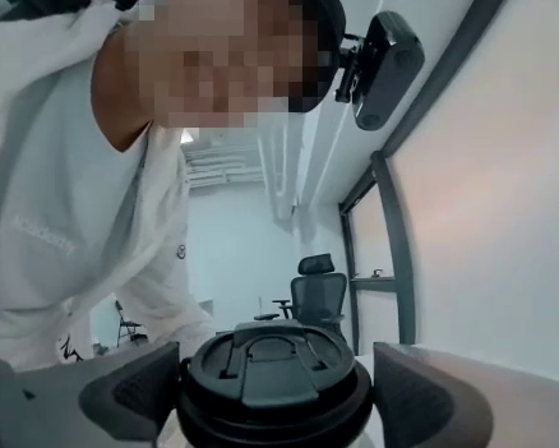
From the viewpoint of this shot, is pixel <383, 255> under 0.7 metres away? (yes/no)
No.
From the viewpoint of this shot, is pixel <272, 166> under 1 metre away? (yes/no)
No.
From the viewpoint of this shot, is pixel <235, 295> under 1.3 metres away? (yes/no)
No.
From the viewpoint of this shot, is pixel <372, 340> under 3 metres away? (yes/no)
Yes.
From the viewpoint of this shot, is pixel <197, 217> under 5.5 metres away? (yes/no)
Yes.
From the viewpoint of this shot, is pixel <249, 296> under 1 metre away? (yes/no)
No.
